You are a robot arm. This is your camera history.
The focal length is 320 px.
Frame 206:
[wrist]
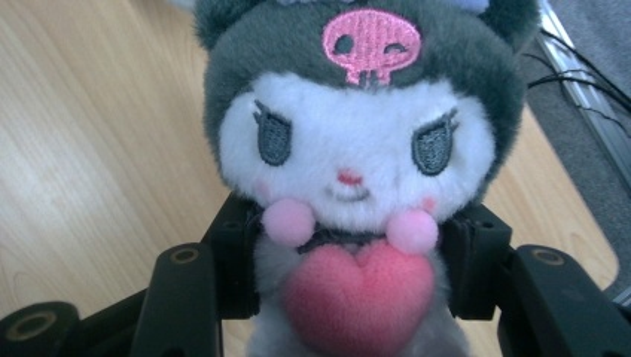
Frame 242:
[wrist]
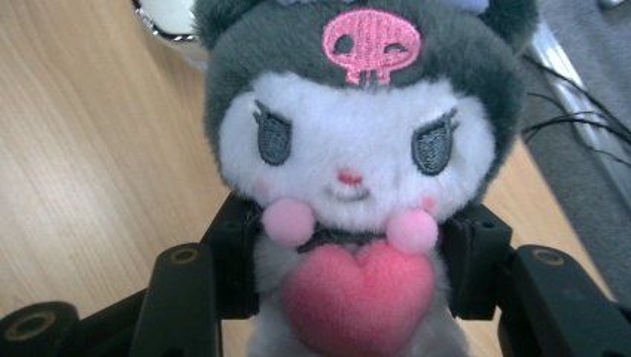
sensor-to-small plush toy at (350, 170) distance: 6.8 cm
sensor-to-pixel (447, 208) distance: 7.5 cm
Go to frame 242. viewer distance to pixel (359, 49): 6.5 cm
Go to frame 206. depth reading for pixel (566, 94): 102.7 cm
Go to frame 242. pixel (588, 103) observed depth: 100.8 cm
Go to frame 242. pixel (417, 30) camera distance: 6.4 cm
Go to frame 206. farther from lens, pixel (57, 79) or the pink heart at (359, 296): Pixel (57, 79)
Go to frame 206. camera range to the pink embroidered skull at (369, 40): 6.4 cm
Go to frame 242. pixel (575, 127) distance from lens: 102.2 cm
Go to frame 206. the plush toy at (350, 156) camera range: 6.8 cm
